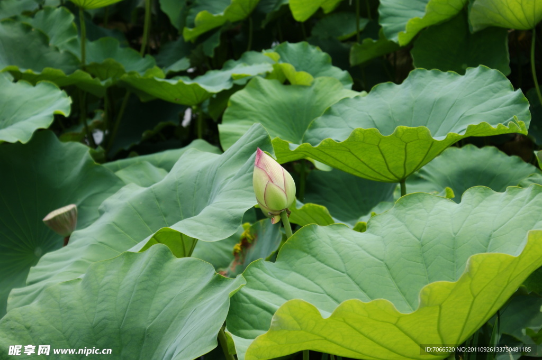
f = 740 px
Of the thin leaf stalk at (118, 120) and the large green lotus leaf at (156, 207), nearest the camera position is the large green lotus leaf.
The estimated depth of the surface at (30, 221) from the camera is 128.8 cm.
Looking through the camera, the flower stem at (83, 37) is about 158.0 cm away.
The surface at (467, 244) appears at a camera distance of 88.4 cm.
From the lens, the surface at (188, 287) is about 90.9 cm away.
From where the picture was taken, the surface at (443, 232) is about 90.0 cm away.
